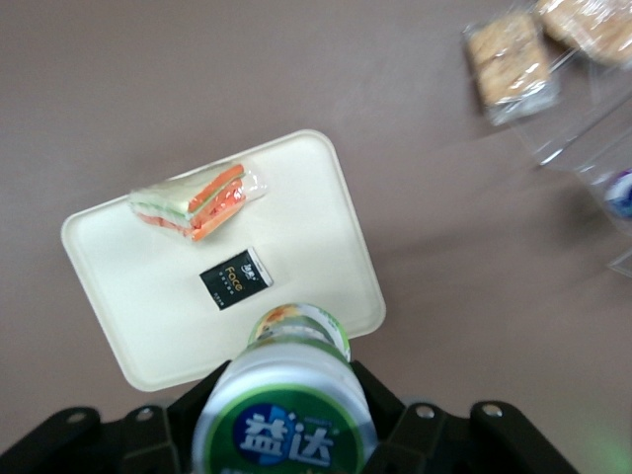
If I'm looking through this camera, how far away is the surface at x=99, y=172, in meters?
0.490 metres.
does the surface at x=276, y=59 exceed 0.9 metres in distance from the camera
No.
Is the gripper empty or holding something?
Holding something
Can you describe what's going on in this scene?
A dark gripper at the bottom of the view is holding a white and green bottle near a pale rectangular tray. On the tray are a wrapped item that looks like a sandwich and a small black packet. Some clear-wrapped, biscuit-like food and a clear plastic container sit off to the upper right on a plain brownish surface.
Give the depth of the surface at x=452, y=140 relative to the camera. Report lengths in meters.
0.442 metres.
the green gum seen at x=287, y=410 vs the tray seen at x=316, y=221, which is further away
The tray.
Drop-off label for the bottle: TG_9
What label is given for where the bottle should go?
The bottle should go to TG_9.
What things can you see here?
I can see a white and green bottle, a pale tray, a wrapped sandwich-like item, a small black packet, wrapped biscuit-like food, a clear plastic container and a black gripper.
